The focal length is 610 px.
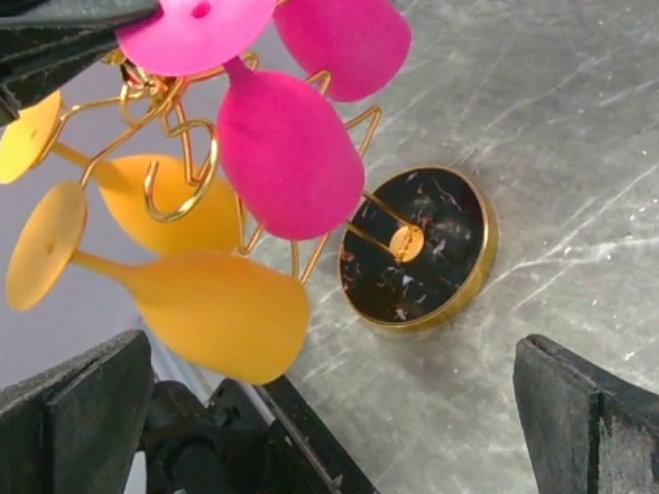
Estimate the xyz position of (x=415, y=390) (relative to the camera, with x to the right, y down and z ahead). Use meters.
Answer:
(0.072, 0.120, 0.507)

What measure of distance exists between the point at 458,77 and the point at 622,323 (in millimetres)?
302

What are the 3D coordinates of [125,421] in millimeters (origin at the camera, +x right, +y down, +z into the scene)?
(-43, 37, 130)

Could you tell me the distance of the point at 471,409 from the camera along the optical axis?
47.0cm

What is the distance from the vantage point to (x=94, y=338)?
0.767 meters

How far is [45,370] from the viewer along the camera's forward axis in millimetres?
751

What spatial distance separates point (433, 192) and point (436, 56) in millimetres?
177

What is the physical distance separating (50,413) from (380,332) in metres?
0.467

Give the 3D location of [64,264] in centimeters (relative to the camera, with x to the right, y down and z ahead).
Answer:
(-13.0, 0.9, 30.7)

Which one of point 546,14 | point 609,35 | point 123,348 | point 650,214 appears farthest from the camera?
point 546,14

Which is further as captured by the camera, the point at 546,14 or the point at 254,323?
the point at 546,14

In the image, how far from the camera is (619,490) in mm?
91

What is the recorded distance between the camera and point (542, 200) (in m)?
0.500

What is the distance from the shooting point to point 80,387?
108 millimetres

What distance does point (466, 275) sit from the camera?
49.5 centimetres

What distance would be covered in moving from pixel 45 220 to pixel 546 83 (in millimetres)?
423

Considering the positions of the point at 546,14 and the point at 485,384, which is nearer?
the point at 485,384

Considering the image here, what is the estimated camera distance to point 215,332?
37.5 cm

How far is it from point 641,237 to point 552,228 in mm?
69

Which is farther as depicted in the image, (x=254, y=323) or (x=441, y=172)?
(x=441, y=172)

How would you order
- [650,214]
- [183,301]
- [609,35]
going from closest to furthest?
[183,301] → [650,214] → [609,35]

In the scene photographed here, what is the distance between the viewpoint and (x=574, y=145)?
501 mm

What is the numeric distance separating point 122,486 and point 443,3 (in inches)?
25.32
